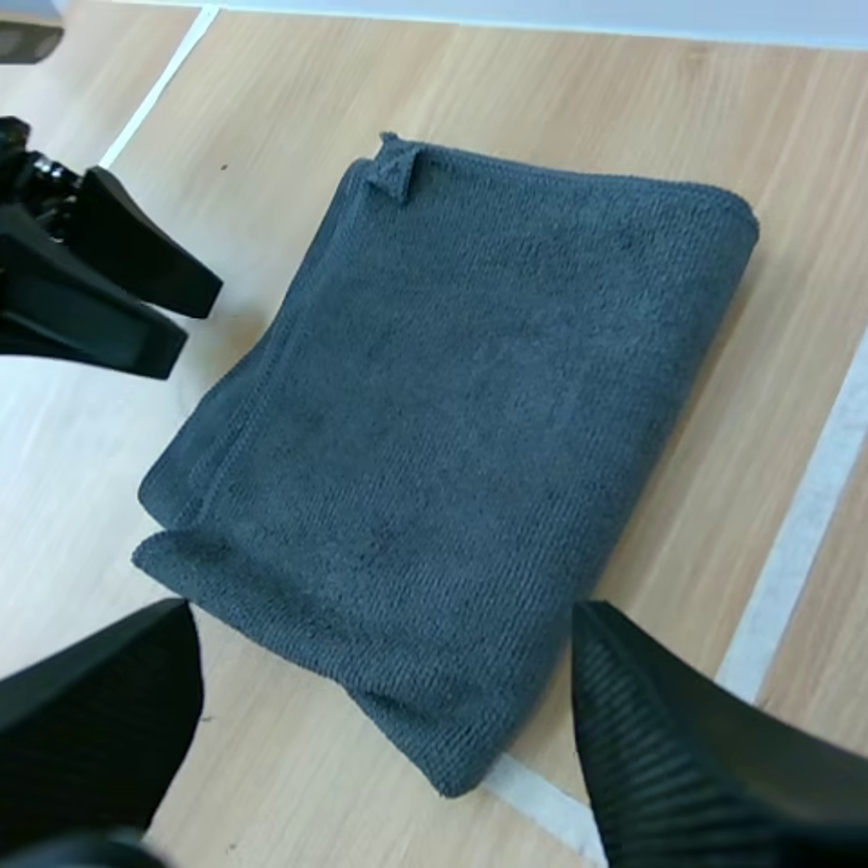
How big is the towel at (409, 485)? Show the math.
Actual size ≈ 20.6 cm
Edges: (294, 661), (613, 176)
Apparent size = √((613 - 294)² + (661 - 176)²) = 581 px
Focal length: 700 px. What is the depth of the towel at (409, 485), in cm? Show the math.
Depth = focal length × actual size / apparent size = 700 × 20.6 / 581 = 24.8 cm
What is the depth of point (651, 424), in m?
0.226
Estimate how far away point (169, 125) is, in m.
0.430
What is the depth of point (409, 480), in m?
0.259
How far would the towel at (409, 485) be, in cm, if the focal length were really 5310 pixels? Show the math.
Depth = focal length × actual size / apparent size = 5310 × 20.6 / 581 = 188.3 cm
